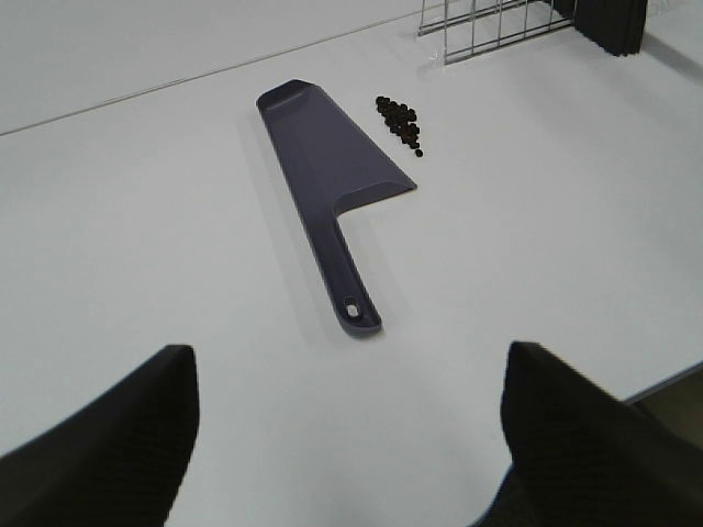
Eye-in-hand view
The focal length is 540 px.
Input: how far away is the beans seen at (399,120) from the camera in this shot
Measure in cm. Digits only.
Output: 60.0
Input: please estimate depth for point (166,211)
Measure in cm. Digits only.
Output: 54.2
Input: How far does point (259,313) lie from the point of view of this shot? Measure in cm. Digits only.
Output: 44.8
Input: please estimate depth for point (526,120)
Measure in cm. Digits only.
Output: 58.2
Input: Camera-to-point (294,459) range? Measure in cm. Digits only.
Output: 36.7
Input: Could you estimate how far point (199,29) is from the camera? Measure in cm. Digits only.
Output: 79.0
